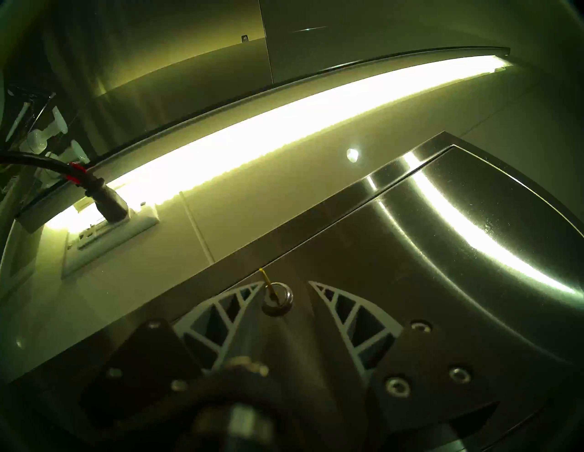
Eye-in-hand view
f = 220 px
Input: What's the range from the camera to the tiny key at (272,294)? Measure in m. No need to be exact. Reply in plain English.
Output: The camera is separated from the tiny key at (272,294) by 0.14 metres.
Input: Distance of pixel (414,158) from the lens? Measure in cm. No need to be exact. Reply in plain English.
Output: Looking through the camera, pixel (414,158) is about 22 centimetres away.
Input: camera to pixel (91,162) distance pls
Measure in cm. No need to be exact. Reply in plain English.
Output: In this image, the depth of pixel (91,162) is roughly 20 centimetres.
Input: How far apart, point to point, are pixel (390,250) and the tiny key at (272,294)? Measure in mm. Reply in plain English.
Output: Between pixel (390,250) and the tiny key at (272,294), the distance is 89 millimetres.
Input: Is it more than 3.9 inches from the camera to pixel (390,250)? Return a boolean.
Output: true
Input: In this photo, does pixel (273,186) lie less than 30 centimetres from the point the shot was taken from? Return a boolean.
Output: true
